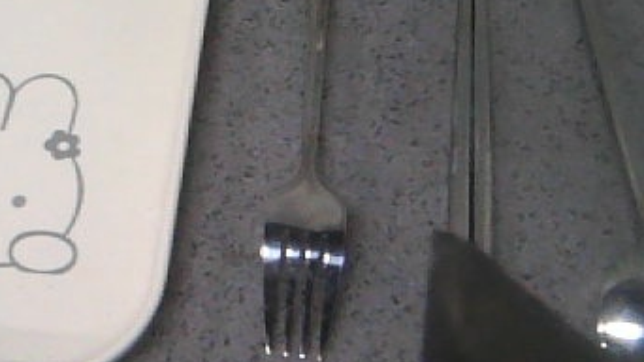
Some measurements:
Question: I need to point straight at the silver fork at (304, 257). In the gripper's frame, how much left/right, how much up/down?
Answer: The sideways and vertical offset from the gripper's axis to the silver fork at (304, 257) is 3.0 centimetres right and 7.4 centimetres down.

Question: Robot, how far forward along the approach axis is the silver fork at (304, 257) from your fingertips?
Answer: 14.0 centimetres forward.

